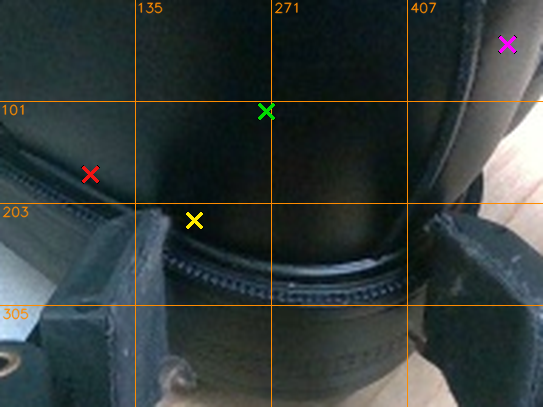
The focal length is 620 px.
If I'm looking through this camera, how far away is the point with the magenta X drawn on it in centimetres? 8.2 centimeters.
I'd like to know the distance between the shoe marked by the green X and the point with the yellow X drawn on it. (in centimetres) 2.0 centimeters.
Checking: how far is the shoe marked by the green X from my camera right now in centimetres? 9.3 centimeters.
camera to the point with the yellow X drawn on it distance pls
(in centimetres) 9.5 centimeters.
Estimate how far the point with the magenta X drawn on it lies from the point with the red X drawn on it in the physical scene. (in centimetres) 6.5 centimeters.
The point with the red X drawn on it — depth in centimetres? 10.1 centimeters.
